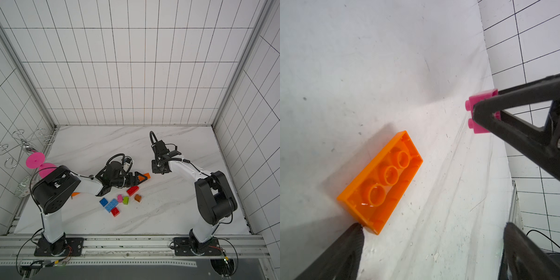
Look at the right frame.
Cam-frame fingertip up/down to face the pink brick near column 482, row 97 = up
fingertip move to the orange brick near column 379, row 182 = left: 3.4 cm / up: 1.7 cm / forward: 2.0 cm
the pink brick near column 482, row 97 lateral offset from the gripper axis = right: 4.4 cm
the pink brick near column 482, row 97 forward distance from tips along the gripper's axis = 7.7 cm
